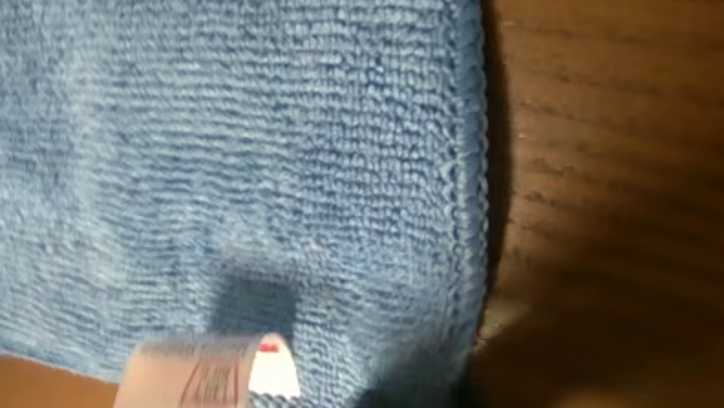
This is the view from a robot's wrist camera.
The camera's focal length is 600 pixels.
> Need depth of pixel (46, 79) from the camera. Tell me briefly.
4.3 in from the camera.
> Between pixel (64, 17) and pixel (110, 386), which is further from where the shot was taken? Tell me briefly.
I think pixel (110, 386).
> whats closer to the camera pixel (269, 297) or pixel (21, 337)
Tell me briefly.
It looks like pixel (269, 297) is nearer.
> how about pixel (426, 386), is it farther than 1 in from the camera
(yes/no)
yes
> I'd like the distance from the camera to pixel (399, 348). Tell me briefly.
It's about 3.6 in away.
